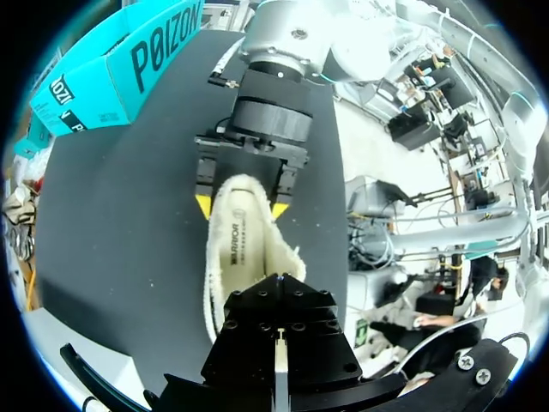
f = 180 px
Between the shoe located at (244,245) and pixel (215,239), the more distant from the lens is the shoe located at (244,245).
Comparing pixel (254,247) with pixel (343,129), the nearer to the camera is pixel (254,247).
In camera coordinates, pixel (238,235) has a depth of 226 millimetres.
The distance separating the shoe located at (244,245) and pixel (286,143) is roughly 134 millimetres.
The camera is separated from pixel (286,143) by 196 millimetres.
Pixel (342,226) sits 324 millimetres from the camera.
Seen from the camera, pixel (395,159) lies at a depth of 1772 millimetres.
